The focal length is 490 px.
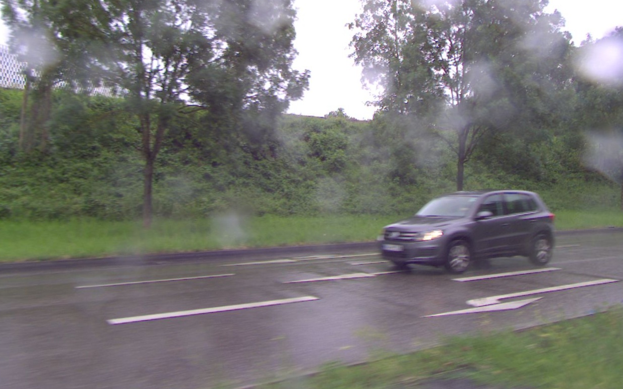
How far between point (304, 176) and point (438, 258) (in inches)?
612

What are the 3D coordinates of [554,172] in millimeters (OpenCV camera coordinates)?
(18138, -1573, 37662)

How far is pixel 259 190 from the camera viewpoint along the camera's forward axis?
2283cm

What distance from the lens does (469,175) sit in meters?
32.6

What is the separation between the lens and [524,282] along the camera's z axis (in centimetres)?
789

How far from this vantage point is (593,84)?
30.1 metres

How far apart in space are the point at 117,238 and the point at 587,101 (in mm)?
29273

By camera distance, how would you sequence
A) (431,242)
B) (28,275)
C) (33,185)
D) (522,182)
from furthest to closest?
1. (522,182)
2. (33,185)
3. (28,275)
4. (431,242)

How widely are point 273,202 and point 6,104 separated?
13.3m

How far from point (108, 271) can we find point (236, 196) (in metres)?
10.1

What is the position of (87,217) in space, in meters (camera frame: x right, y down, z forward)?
(-7.90, 0.76, 17.15)

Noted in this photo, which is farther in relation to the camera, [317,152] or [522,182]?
[522,182]

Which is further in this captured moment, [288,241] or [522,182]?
[522,182]

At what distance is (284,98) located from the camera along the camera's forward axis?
16574 mm

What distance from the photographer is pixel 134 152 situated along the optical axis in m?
23.2

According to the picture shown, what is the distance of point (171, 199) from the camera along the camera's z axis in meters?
20.1

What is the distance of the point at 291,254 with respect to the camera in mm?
14563

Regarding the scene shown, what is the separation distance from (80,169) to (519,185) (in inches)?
1078

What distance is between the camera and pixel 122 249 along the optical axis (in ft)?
38.7

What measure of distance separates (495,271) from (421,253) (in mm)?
1436

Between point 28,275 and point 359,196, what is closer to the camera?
point 28,275

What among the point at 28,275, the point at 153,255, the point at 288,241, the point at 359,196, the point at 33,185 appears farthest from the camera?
the point at 359,196

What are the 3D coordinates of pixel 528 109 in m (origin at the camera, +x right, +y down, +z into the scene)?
(9.25, -3.50, 21.41)
